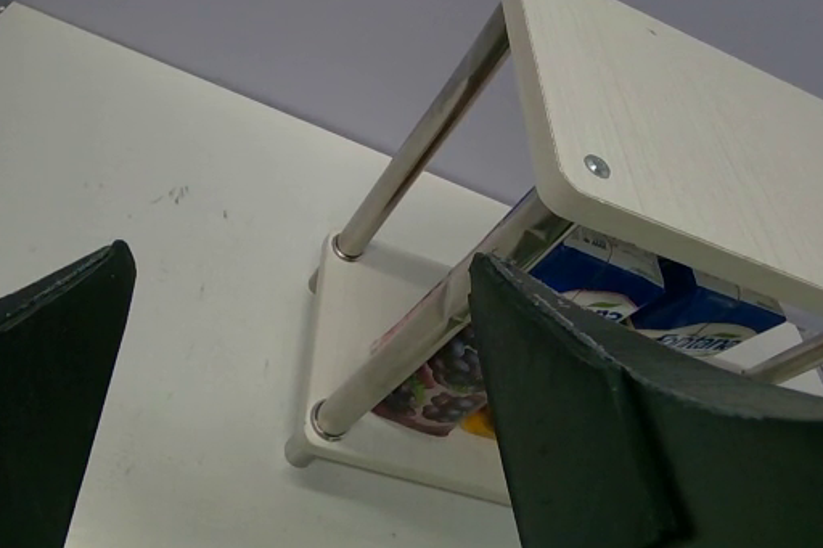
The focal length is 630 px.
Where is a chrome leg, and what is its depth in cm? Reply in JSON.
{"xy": [528, 232], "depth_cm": 28.1}
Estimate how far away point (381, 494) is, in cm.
49.8
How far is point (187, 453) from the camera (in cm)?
46.1
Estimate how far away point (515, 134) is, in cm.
72.5
